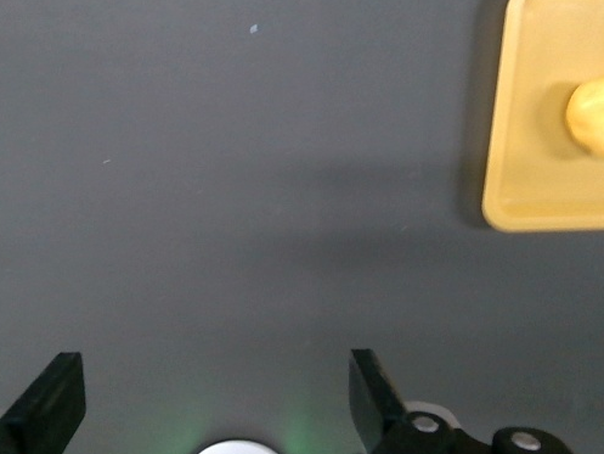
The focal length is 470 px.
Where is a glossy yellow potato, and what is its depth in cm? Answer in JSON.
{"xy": [599, 113], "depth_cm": 44.8}
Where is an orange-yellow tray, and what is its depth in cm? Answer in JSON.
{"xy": [569, 13], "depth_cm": 45.9}
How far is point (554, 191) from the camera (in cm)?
51.7
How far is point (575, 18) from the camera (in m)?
0.460
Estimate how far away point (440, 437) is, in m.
0.101
